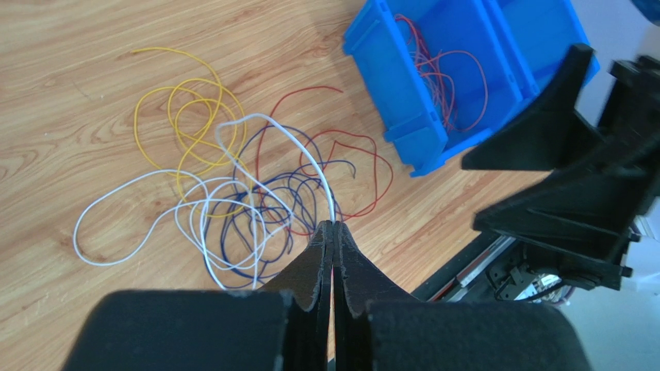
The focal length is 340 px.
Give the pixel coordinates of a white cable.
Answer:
(267, 118)

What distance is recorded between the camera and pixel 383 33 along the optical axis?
1.282 ft

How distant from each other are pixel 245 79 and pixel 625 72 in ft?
1.22

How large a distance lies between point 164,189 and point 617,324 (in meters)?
0.81

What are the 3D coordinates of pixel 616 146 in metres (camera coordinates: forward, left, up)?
(0.177, -0.151, 0.023)

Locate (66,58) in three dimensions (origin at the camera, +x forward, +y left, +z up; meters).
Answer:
(0.355, 0.288, 0.140)

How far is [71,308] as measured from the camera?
0.34m

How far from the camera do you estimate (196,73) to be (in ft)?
1.32

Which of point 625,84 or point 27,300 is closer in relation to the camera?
point 625,84

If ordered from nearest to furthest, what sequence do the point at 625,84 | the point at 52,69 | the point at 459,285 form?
the point at 625,84
the point at 52,69
the point at 459,285

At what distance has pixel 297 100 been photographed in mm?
444

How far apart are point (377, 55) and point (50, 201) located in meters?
0.40

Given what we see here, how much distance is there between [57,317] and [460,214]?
52.2 centimetres

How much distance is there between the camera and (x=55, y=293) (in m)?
0.34

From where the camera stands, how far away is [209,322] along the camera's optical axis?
1.22 inches

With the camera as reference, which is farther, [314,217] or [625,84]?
[314,217]

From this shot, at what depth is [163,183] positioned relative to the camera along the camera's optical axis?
37.9 cm

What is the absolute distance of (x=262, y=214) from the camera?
41.5 cm
